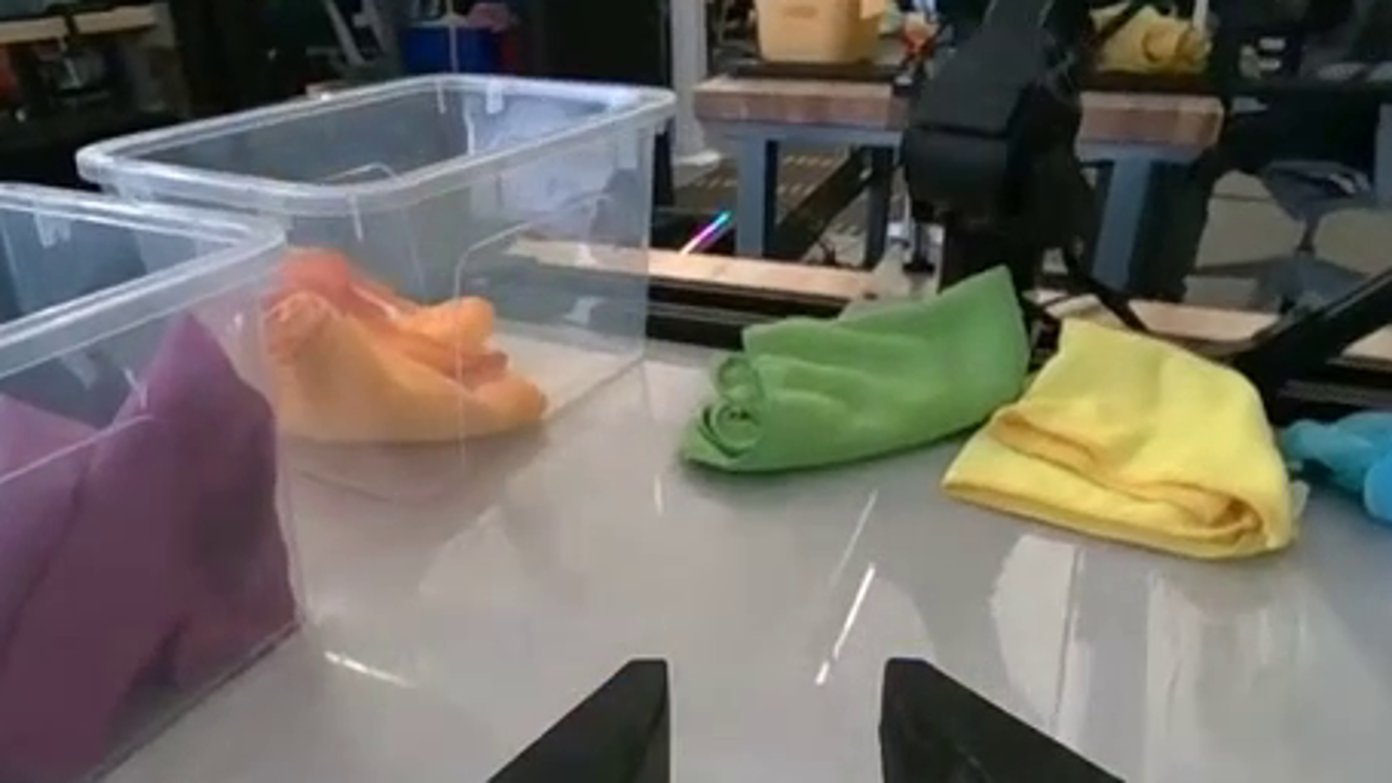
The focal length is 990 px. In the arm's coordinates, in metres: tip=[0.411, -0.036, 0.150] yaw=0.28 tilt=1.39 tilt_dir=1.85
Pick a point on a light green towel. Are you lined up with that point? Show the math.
Light green towel: at (861, 386)
Going straight down, the gripper lands: below the picture
Offset right in the picture ~ 0.071 m
Offset up in the picture ~ 0.388 m
Picture right, in the arm's axes = (cos(yaw), sin(yaw)) = (cos(0.28), sin(0.28)) = (0.961, 0.276)
Picture up, in the arm's axes = (-sin(yaw), cos(yaw)) = (-0.276, 0.961)
Move = offset right * picture right + offset up * picture up = 0.071 * (0.961, 0.276) + 0.388 * (-0.276, 0.961) = (-0.039, 0.392) m
Target = tip + move = (0.411, -0.036) + (-0.039, 0.392) = (0.372, 0.356) m
Length of the move = sqrt((-0.039)**2 + 0.392**2) = 0.394 m
Lined up (within 0.02 m)? 0.394 >= 0.02, so no
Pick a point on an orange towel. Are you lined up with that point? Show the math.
Orange towel: at (359, 393)
Going straight down, the gripper lands: below the picture
Offset right in the picture ~ -0.167 m
Offset up in the picture ~ 0.341 m
Picture right, in the arm's axes = (cos(yaw), sin(yaw)) = (cos(0.28), sin(0.28)) = (0.961, 0.276)
Picture up, in the arm's axes = (-sin(yaw), cos(yaw)) = (-0.276, 0.961)
Move = offset right * picture right + offset up * picture up = -0.167 * (0.961, 0.276) + 0.341 * (-0.276, 0.961) = (-0.255, 0.282) m
Target = tip + move = (0.411, -0.036) + (-0.255, 0.282) = (0.156, 0.246) m
Length of the move = sqrt((-0.255)**2 + 0.282**2) = 0.380 m
Lined up (within 0.02 m)? 0.380 >= 0.02, so no
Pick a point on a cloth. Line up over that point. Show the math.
Cloth: at (1127, 454)
Going straight down, the gripper lands: below the picture
Offset right in the picture ~ 0.188 m
Offset up in the picture ~ 0.333 m
Picture right, in the arm's axes = (cos(yaw), sin(yaw)) = (cos(0.28), sin(0.28)) = (0.961, 0.276)
Picture up, in the arm's axes = (-sin(yaw), cos(yaw)) = (-0.276, 0.961)
Move = offset right * picture right + offset up * picture up = 0.188 * (0.961, 0.276) + 0.333 * (-0.276, 0.961) = (0.089, 0.372) m
Target = tip + move = (0.411, -0.036) + (0.089, 0.372) = (0.500, 0.336) m
Length of the move = sqrt(0.089**2 + 0.372**2) = 0.382 m
Lined up before the move (within 0.02 m)? 0.382 >= 0.02, so no
